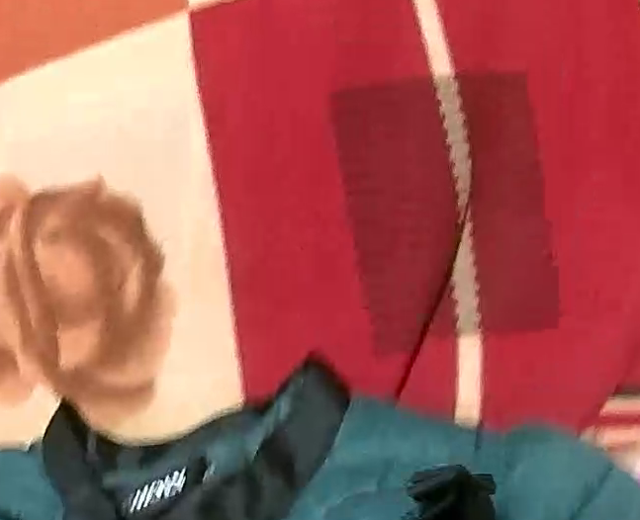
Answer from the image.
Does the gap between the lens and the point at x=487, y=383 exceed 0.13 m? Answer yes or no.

Yes.

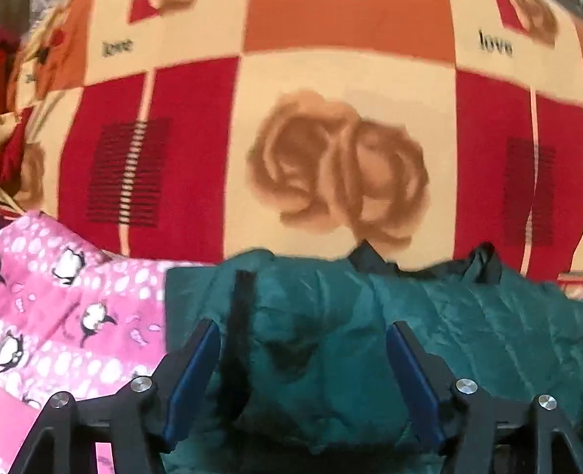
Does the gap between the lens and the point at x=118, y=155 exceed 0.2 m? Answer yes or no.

Yes.

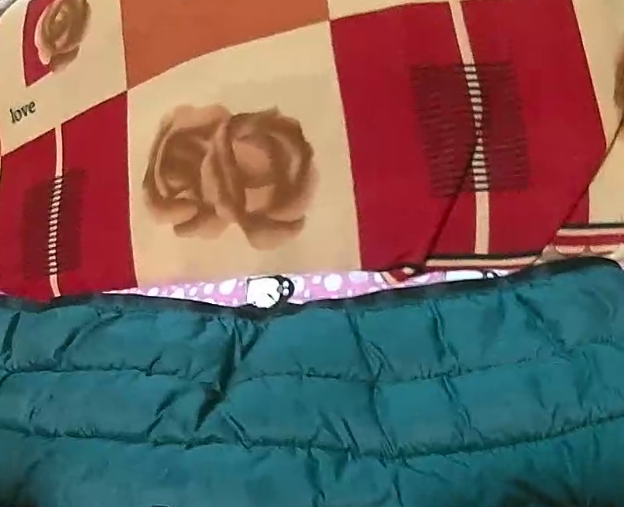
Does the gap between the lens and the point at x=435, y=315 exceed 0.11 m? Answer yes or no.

Yes.

